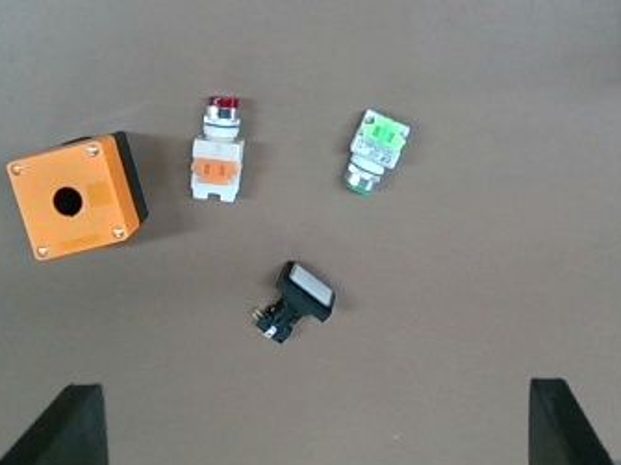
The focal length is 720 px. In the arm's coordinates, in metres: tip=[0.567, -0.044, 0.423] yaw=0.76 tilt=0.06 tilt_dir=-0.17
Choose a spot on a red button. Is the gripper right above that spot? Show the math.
Red button: at (219, 165)
Going straight down, the gripper lands at: (334, 129)
Offset right in the picture: about -0.091 m
Offset up in the picture: about -0.021 m
Picture right, in the arm's axes = (cos(yaw), sin(yaw)) = (cos(0.76), sin(0.76)) = (0.725, 0.689)
Picture up, in the arm's axes = (-sin(yaw), cos(yaw)) = (-0.689, 0.725)
Move = offset right * picture right + offset up * picture up = -0.091 * (0.725, 0.689) + (-0.021) * (-0.689, 0.725) = (-0.052, -0.078) m
Target = tip + move = (0.567, -0.044) + (-0.052, -0.078) = (0.515, -0.122) m
Length of the move = sqrt((-0.052)^2 + (-0.078)^2) = 0.094 m
Lined up (within 0.02 m)? 0.094 >= 0.02, so no
